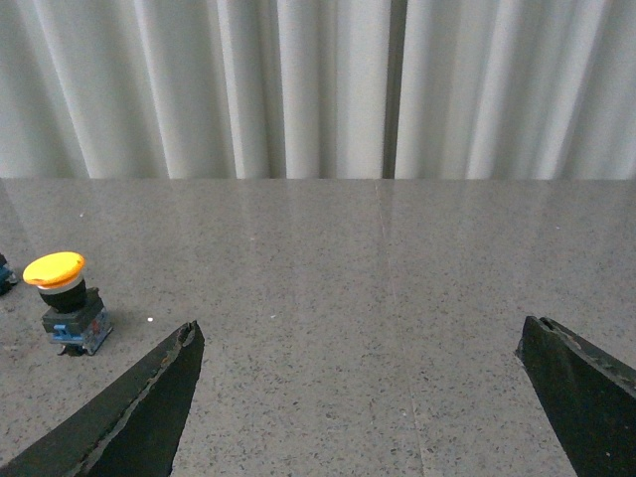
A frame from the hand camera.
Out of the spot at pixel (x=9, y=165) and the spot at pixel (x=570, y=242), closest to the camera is the spot at pixel (x=570, y=242).
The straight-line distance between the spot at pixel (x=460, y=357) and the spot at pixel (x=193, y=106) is 21.0 in.
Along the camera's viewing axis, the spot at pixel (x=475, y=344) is 12.5 in out.
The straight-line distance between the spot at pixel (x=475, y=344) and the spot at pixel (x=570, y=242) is 9.2 in.
